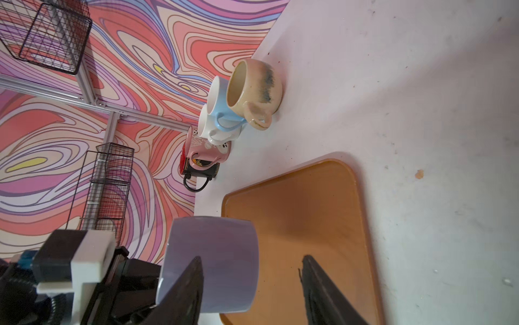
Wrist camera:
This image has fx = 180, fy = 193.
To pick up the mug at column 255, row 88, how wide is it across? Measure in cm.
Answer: approx. 11.4 cm
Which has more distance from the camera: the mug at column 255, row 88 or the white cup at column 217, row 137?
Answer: the white cup
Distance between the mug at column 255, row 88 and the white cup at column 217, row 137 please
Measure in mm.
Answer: approx. 191 mm
